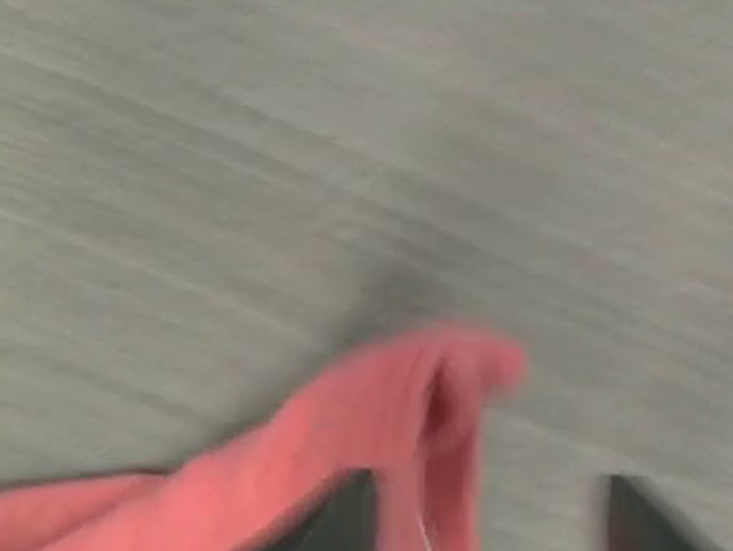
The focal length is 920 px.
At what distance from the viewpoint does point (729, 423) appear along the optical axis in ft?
0.89

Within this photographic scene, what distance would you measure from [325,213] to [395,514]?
9.0cm

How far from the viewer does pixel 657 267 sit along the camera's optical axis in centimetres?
27.7

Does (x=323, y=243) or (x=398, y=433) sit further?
(x=323, y=243)

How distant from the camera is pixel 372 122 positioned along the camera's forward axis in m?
0.28

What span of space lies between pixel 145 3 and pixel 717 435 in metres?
0.21

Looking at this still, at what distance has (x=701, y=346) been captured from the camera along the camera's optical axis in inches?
10.81

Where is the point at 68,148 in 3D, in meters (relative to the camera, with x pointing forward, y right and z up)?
(0.275, -0.082, 0.034)

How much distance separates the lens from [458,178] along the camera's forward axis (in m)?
0.28

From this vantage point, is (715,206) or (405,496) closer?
(405,496)

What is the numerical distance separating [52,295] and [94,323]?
0.044 feet

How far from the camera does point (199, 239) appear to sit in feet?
0.90

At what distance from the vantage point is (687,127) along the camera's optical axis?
11.11 inches

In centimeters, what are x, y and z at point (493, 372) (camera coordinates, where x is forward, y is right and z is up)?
(26.7, 3.8, -2.9)

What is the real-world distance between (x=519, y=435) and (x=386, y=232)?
0.237 ft

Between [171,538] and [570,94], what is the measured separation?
0.574 feet

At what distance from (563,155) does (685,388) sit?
8.1 cm

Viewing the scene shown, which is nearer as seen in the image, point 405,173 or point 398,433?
point 398,433

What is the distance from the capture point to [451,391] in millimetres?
263

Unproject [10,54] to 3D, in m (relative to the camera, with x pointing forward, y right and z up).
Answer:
(0.277, -0.097, 0.060)

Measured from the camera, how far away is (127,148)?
275 mm
